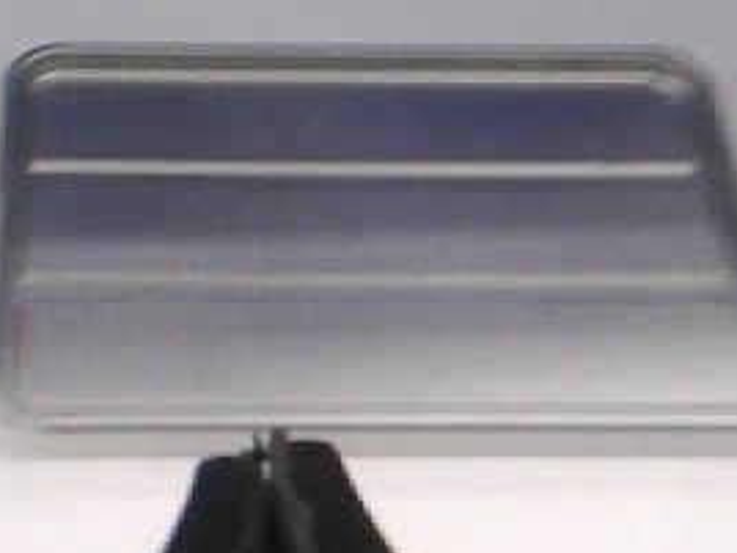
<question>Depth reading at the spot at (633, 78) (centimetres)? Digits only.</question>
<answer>47.0</answer>
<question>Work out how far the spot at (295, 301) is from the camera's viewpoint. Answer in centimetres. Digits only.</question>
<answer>40.8</answer>
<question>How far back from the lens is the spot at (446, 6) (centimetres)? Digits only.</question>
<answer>48.8</answer>
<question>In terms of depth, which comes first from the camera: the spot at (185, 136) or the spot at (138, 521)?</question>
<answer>spot at (138, 521)</answer>
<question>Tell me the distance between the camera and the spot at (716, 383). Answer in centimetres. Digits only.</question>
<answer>40.6</answer>
